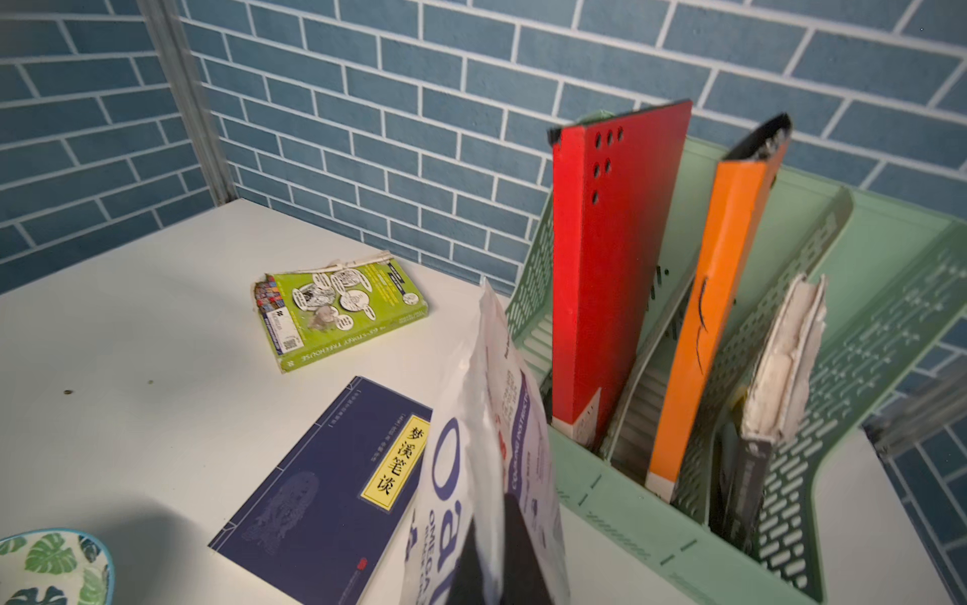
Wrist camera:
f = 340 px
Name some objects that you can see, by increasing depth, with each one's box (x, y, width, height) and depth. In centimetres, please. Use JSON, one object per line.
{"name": "orange folder", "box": [646, 113, 146, 389], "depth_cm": 16.0}
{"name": "worn black book", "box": [717, 439, 56, 115], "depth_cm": 23.1}
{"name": "red folder", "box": [550, 101, 142, 345], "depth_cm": 23.2}
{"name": "green plastic file organizer", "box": [507, 140, 460, 465], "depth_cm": 28.5}
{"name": "dark blue book", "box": [209, 377, 222, 228], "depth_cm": 29.7}
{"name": "green book", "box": [253, 252, 175, 120], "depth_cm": 43.7}

